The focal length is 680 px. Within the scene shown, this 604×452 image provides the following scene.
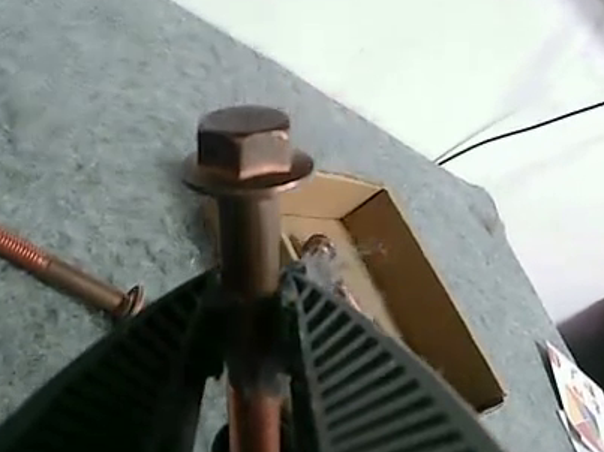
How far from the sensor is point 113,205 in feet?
0.997

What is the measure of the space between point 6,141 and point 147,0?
21.5 cm

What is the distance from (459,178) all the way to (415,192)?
15.5 cm

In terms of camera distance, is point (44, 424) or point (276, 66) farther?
point (276, 66)

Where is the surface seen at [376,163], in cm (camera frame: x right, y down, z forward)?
(6.7, -5.6, 60.8)

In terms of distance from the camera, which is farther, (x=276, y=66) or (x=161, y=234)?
(x=276, y=66)

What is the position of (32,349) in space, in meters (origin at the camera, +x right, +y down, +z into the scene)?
(-0.093, 0.043, 0.229)

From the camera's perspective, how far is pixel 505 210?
862mm

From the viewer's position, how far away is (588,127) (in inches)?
30.29

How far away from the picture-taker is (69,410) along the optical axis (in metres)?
0.094

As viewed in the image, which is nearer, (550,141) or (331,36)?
(331,36)

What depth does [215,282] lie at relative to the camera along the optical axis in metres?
0.124

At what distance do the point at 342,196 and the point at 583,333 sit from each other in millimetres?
911

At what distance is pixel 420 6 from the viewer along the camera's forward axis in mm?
565

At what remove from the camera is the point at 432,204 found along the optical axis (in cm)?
65.7

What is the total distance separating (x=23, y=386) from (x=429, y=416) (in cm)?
16.9

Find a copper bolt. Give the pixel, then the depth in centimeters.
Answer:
[251, 154], 9.8 centimeters

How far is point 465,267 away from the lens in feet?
2.027
